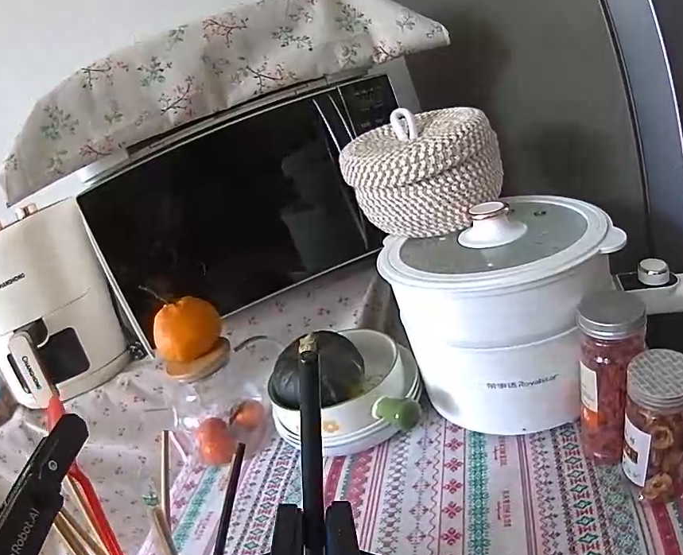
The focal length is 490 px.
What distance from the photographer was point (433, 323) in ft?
1.36

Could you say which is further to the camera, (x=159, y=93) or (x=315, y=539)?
(x=159, y=93)

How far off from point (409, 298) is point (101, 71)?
453 millimetres

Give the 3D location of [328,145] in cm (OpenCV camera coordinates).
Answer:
(-1.5, -17.8, 64.3)

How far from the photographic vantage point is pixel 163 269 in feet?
2.00

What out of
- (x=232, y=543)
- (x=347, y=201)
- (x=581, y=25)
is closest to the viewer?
(x=232, y=543)

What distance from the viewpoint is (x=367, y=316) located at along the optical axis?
0.73 m

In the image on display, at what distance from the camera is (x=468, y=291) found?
1.231 ft

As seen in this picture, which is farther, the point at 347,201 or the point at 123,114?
the point at 347,201

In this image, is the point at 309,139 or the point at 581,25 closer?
the point at 581,25

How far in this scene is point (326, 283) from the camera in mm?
722

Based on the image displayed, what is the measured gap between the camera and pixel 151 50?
0.53 meters

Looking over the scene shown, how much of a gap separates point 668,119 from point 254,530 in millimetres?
614

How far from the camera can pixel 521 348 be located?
384 millimetres

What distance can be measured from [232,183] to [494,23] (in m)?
0.44

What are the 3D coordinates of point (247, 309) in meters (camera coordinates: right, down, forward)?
(-0.134, 0.044, 0.693)

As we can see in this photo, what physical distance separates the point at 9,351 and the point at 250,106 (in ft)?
1.62

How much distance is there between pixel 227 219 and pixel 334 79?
0.23 meters

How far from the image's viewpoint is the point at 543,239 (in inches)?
16.34

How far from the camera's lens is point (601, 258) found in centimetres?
37.6

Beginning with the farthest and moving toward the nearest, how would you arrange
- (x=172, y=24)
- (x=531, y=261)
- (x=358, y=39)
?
(x=172, y=24) → (x=358, y=39) → (x=531, y=261)

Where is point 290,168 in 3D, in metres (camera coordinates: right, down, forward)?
(-0.065, -0.145, 0.636)

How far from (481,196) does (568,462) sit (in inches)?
10.38
